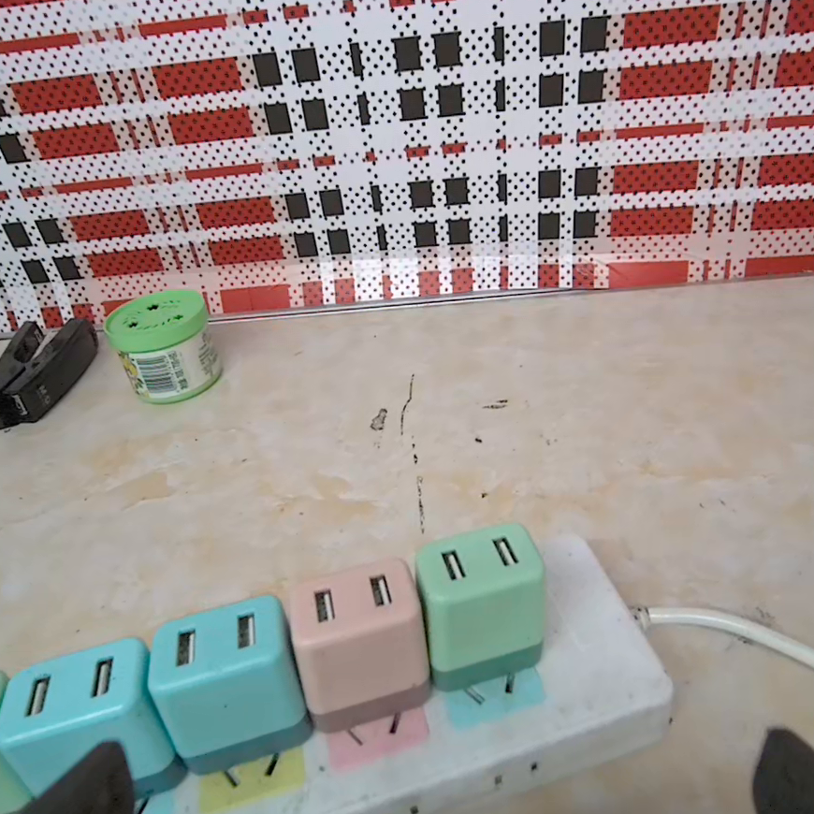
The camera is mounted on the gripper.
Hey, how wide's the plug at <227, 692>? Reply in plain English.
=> The plug at <227, 692> has a width of 40 millimetres.
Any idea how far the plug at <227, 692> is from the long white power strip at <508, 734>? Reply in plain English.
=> A straight line from the plug at <227, 692> to the long white power strip at <508, 734> would be 91 millimetres long.
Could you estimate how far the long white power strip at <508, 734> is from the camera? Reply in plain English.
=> Judging by eye, the long white power strip at <508, 734> is 208 millimetres from the camera.
